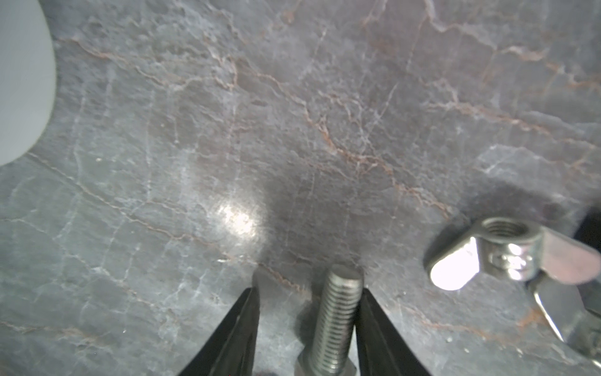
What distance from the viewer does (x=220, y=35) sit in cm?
7.7

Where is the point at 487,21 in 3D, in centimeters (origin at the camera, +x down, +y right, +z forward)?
(-5.3, 6.5, 7.4)

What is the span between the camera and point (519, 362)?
10.4 centimetres

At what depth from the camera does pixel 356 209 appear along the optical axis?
89mm

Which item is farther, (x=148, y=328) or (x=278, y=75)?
(x=148, y=328)

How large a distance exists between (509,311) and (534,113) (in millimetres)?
84

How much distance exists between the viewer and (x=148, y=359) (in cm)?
10.8

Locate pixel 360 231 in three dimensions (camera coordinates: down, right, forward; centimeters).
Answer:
(2.0, 2.4, 9.1)

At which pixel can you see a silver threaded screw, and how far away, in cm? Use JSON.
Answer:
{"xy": [338, 318], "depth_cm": 8.7}

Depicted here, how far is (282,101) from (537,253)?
105 mm

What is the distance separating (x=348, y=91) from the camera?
80mm

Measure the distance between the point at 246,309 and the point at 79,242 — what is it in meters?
0.085

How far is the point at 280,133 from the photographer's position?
3.29 inches

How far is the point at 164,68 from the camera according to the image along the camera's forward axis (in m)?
0.080

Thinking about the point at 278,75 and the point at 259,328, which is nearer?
the point at 278,75

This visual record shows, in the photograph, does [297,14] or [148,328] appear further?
[148,328]

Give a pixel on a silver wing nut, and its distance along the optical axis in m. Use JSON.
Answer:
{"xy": [507, 254], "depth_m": 0.075}

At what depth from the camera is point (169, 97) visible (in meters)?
0.082

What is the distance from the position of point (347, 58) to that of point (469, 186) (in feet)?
0.227
